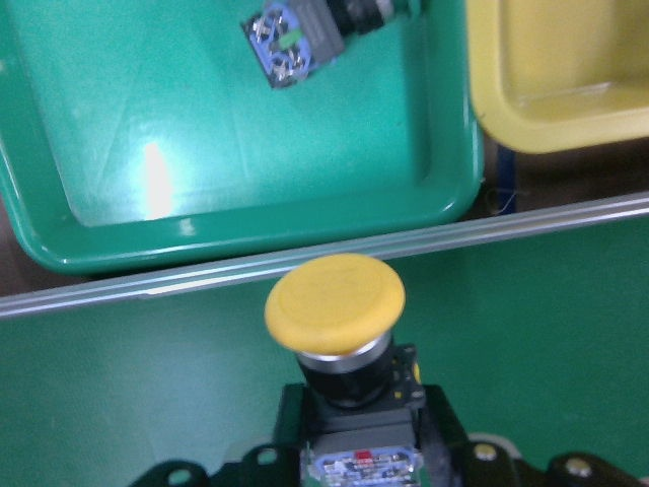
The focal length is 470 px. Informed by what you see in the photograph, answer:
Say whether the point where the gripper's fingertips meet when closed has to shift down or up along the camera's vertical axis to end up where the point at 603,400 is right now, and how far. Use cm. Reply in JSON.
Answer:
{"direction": "down", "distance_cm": 2.1}

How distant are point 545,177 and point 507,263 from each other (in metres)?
0.09

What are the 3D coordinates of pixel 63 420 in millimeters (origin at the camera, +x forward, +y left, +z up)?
(241, 135, -91)

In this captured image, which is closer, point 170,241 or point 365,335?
point 365,335

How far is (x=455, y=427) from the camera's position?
0.392 ft

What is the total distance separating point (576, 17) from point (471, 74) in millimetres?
70

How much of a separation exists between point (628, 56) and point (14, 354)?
0.34 meters

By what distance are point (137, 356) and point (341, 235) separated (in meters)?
0.12

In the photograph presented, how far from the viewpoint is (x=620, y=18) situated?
0.781 feet

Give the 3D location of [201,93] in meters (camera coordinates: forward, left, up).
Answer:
(0.252, 0.067, 0.080)

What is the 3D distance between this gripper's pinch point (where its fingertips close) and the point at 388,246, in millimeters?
81

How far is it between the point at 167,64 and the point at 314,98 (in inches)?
3.10

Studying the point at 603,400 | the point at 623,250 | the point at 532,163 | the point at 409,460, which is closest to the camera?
the point at 409,460

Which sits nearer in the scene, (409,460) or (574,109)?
(409,460)

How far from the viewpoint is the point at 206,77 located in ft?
0.82

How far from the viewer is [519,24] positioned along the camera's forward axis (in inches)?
9.41

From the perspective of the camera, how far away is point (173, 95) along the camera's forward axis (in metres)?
0.25

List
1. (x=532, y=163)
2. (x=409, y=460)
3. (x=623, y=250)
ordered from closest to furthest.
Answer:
(x=409, y=460) → (x=623, y=250) → (x=532, y=163)

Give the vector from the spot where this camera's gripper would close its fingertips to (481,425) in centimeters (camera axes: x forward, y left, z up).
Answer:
(8.1, -6.7, -3.5)

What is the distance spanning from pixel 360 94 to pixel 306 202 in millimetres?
66

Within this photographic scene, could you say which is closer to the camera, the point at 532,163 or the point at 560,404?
the point at 560,404

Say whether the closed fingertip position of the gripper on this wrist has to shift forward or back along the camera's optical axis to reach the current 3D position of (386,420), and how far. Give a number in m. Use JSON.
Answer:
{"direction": "back", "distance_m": 0.029}

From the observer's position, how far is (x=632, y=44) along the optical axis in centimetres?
24.2

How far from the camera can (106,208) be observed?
273 millimetres

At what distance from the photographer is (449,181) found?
25.3 centimetres

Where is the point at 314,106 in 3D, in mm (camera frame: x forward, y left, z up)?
(254, 6, 74)

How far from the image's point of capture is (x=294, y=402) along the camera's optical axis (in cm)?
13.9
